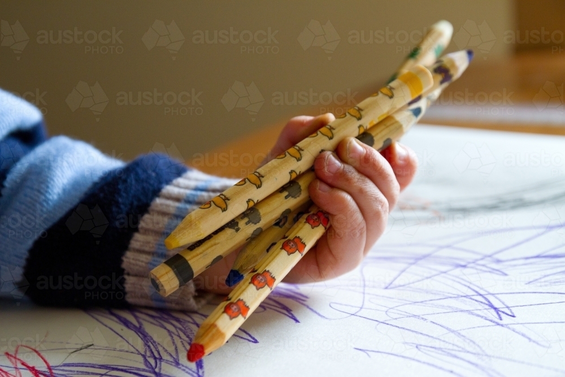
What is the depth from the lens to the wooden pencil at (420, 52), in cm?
40.4
